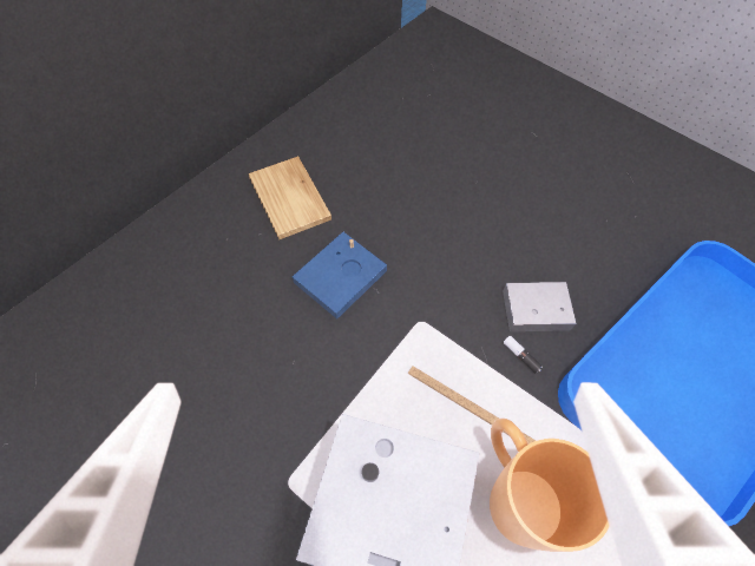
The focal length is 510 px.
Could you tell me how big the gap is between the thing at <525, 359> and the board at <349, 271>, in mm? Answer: about 148 mm
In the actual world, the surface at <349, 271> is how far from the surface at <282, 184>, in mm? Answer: about 150 mm
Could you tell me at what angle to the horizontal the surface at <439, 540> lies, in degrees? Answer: about 0°
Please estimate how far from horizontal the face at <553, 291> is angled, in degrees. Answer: about 0°
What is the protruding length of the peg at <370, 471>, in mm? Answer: about 9 mm
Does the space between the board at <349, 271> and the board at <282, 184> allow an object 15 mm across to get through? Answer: yes
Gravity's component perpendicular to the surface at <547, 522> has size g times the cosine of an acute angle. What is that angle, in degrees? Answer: about 0°
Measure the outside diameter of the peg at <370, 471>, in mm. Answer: about 14 mm
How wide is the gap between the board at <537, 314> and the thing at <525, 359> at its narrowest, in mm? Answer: about 7 mm
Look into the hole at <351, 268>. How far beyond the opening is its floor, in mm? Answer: about 5 mm
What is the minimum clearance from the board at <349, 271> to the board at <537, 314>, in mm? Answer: about 130 mm
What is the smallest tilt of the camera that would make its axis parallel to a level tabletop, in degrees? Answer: about 60°
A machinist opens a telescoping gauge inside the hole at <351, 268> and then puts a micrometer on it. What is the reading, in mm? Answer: about 22 mm
